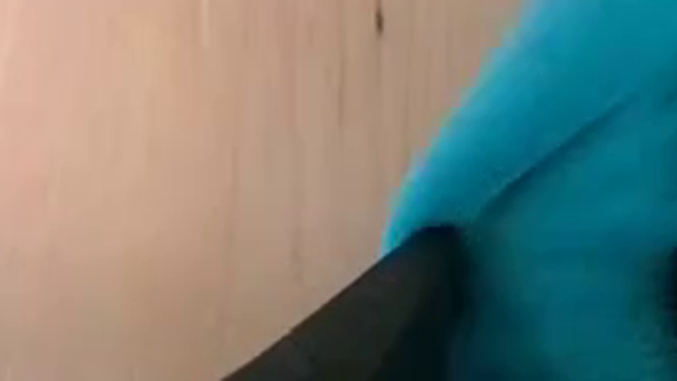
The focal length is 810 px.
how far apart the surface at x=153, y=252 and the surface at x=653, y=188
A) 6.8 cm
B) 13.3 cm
A) 6.8 cm
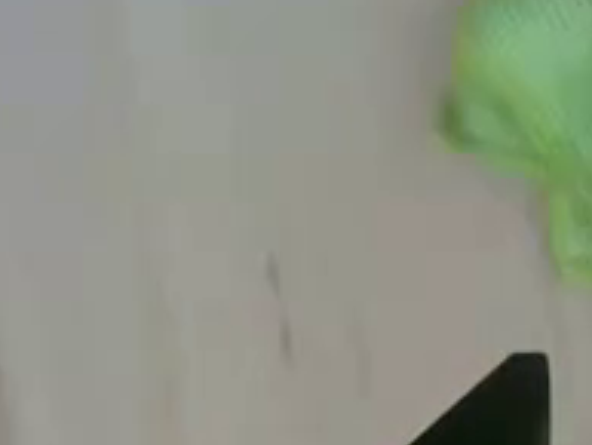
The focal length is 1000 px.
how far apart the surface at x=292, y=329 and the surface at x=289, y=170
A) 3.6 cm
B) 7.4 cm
A) 3.6 cm
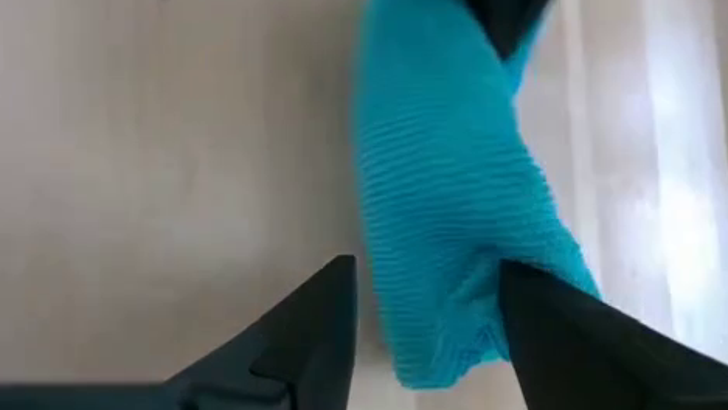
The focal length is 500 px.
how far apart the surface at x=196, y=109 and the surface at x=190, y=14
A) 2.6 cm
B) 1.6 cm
A) 2.6 cm
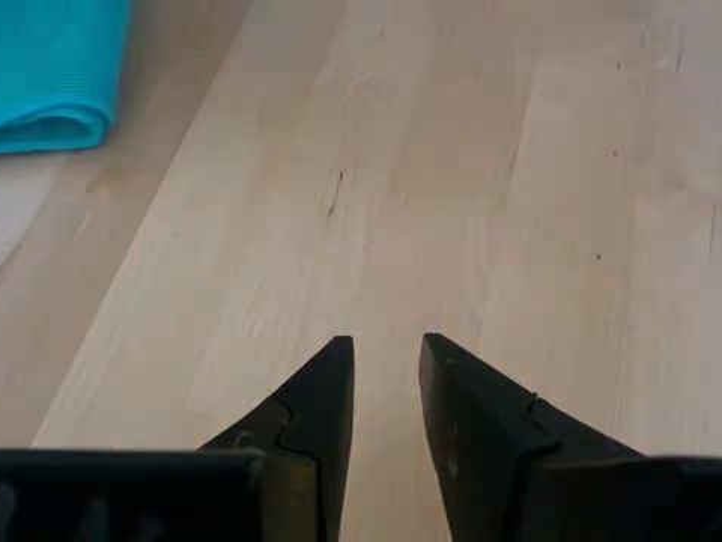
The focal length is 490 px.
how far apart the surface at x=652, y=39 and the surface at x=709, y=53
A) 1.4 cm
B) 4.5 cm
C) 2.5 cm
C) 2.5 cm
